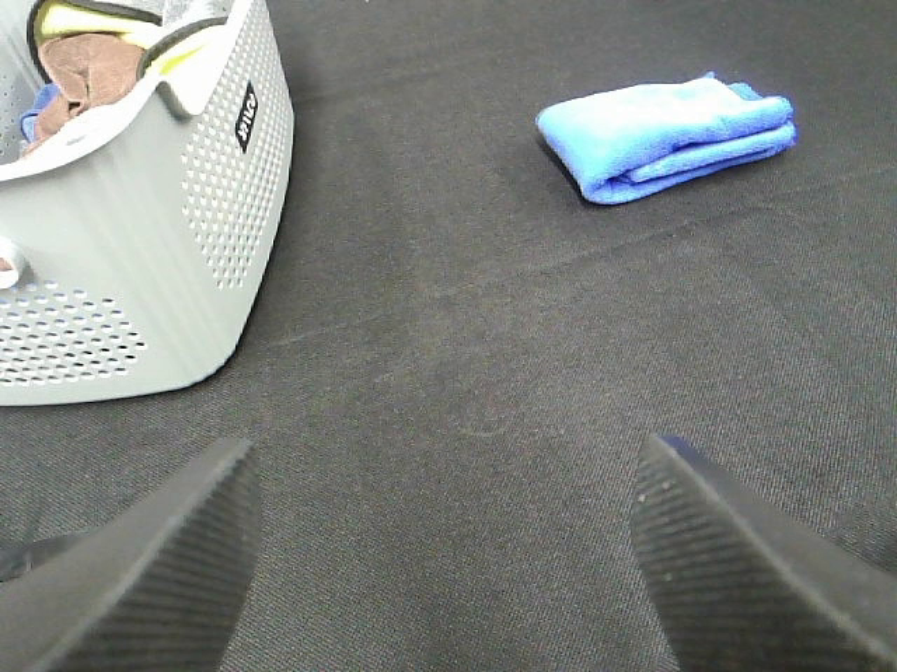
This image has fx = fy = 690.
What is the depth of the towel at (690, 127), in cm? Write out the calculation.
Actual size ≈ 16.5 cm
Endpoints: (562, 160), (789, 103)
Size in the image = √((789 − 562)² + (160 − 103)²) = 234 px
Distance = focal length × actual size ÷ size in the image = 690 × 16.5 ÷ 234 = 48.7 cm
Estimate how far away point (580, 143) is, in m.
0.515
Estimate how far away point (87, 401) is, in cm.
43.8
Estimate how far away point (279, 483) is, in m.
0.399
